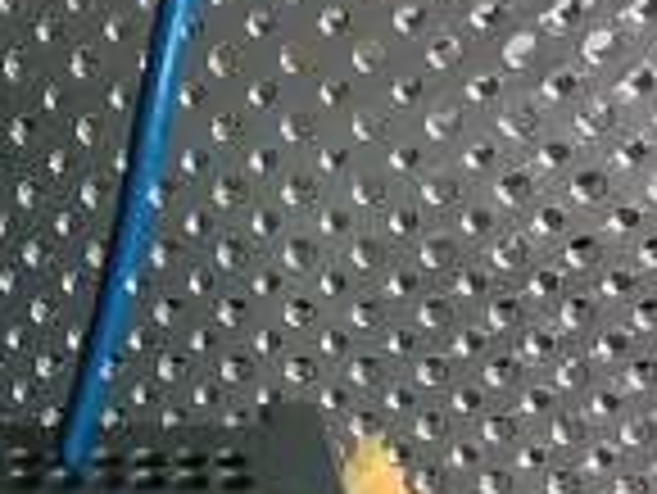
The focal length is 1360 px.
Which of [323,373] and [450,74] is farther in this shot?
[323,373]

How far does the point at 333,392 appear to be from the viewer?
0.438 metres

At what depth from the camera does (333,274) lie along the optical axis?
42.0cm

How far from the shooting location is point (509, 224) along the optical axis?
0.409 m

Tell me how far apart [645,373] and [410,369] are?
6.9 cm

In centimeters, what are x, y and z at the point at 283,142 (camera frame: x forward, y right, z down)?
(39.9, -1.3, -3.0)

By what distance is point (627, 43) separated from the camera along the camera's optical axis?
1.271 ft

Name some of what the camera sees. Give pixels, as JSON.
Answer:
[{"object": "blue cable", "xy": [151, 97]}]

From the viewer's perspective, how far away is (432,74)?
0.391 meters

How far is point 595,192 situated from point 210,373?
0.126 m

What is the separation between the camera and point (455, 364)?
1.405ft

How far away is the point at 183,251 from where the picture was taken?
413mm

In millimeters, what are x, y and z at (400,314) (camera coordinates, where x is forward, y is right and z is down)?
(421, 21, 21)

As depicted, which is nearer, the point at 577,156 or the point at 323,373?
the point at 577,156

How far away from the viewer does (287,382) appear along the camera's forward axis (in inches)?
17.04

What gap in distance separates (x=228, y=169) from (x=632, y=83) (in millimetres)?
112

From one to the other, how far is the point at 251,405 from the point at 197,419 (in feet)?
0.060
